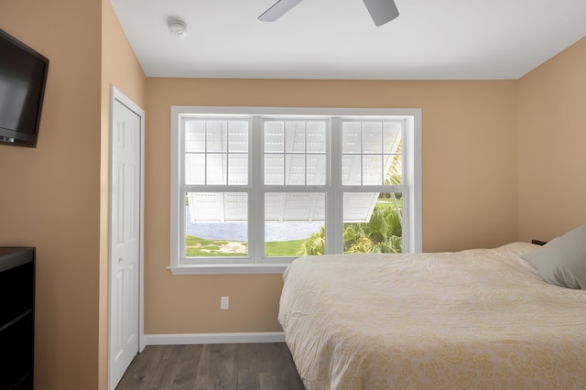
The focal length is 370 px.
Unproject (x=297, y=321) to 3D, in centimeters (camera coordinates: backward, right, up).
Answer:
(-203, 2, -70)

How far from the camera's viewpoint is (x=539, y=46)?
2.85 meters

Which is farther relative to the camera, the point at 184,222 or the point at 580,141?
the point at 184,222

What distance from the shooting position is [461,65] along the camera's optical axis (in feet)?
10.5

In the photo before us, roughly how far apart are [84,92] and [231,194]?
1.53m

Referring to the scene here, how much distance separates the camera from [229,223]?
3.49 m

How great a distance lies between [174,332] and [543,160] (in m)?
3.50

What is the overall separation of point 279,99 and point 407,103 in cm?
118

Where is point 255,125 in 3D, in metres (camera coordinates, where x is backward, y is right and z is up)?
(-3.43, -0.35, 0.64)

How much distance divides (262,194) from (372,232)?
1.12 meters

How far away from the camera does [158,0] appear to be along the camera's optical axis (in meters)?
2.36

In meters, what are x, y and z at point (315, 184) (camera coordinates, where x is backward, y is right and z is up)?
(-3.51, 0.21, 0.10)

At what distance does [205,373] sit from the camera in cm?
275

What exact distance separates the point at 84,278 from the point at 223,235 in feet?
4.62

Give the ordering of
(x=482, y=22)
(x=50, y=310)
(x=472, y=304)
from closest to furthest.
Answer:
(x=472, y=304) < (x=50, y=310) < (x=482, y=22)

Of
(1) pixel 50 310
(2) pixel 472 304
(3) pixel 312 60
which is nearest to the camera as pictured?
(2) pixel 472 304

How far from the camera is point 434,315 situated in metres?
1.54

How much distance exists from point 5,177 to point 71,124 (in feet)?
1.58

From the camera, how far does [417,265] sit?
262 centimetres

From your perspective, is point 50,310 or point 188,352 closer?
point 50,310

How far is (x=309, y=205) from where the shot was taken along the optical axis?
3520mm

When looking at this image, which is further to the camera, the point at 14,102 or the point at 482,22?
the point at 482,22

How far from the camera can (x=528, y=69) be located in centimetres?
322
